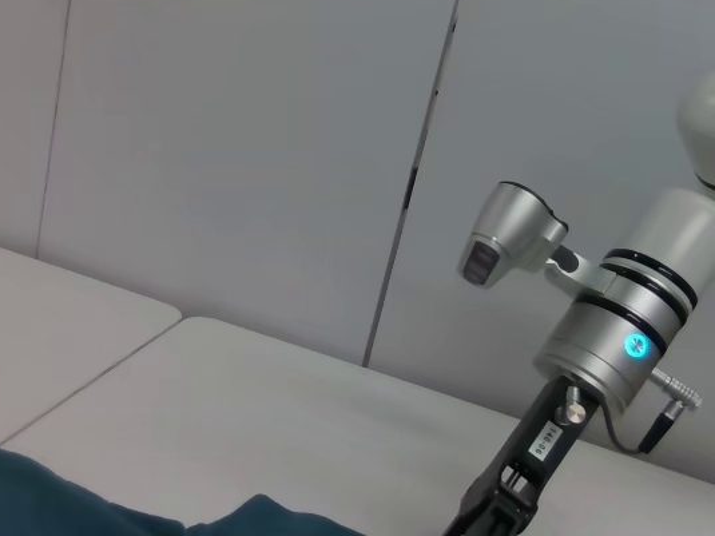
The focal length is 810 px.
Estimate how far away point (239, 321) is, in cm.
85.9
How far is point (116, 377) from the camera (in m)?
0.685
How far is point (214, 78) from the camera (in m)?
0.817
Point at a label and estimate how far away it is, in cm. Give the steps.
Pixel: (549, 435)
Opposite edges: (535, 456), (555, 426)
Apparent span = √((555 - 535)² + (456 - 426)²) = 36 px
True span ≈ 2.1 cm
Distance = focal length × true span / apparent span = 810 × 2.1 / 36 = 47.2 cm
